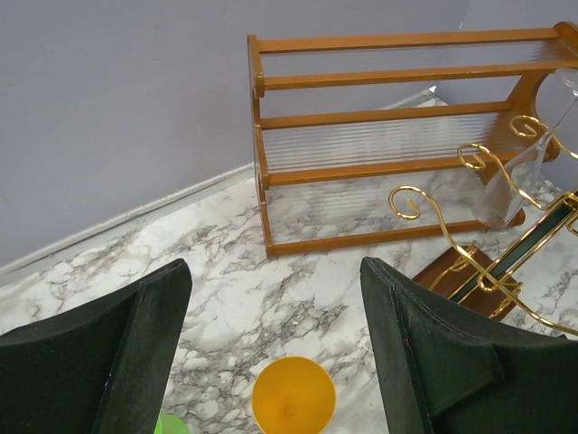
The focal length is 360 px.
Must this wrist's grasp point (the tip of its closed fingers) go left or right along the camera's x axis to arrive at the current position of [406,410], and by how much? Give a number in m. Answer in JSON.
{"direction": "right", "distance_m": 0.038}

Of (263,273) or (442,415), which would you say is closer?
(442,415)

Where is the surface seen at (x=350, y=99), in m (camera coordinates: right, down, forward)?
(0.129, -0.268, 0.779)

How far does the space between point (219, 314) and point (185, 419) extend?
153 millimetres

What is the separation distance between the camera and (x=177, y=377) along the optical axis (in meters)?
0.509

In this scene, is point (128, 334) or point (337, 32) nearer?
point (128, 334)

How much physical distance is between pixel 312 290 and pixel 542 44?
1.721 feet

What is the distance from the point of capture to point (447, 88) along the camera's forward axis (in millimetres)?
938

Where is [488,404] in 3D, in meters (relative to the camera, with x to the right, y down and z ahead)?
(0.033, 0.031, 0.059)

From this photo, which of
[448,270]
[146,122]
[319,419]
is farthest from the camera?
[448,270]

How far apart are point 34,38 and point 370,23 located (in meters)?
0.546

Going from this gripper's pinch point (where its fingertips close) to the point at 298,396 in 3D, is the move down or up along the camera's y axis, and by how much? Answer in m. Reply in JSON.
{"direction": "down", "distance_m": 0.181}

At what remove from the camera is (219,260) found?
62.1 cm

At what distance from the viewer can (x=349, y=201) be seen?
2.322 feet

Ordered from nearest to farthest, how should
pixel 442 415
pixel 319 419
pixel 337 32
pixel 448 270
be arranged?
pixel 442 415 < pixel 319 419 < pixel 448 270 < pixel 337 32

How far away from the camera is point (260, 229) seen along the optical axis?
662 millimetres

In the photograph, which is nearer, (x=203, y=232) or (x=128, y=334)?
(x=128, y=334)

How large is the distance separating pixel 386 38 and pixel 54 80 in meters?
0.452

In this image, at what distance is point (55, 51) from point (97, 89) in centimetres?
6.7

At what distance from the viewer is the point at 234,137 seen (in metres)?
0.689

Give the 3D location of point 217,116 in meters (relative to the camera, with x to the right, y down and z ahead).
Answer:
(-0.134, -0.187, 0.628)

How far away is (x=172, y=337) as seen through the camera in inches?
4.92

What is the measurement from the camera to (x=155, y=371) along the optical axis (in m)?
0.110

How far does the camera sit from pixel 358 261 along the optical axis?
24.85 inches

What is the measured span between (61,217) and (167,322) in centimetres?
59.6

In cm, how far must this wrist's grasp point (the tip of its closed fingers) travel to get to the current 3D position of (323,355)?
43.2

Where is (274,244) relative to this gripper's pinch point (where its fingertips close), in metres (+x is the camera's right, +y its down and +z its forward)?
(-0.024, 0.021, 0.461)
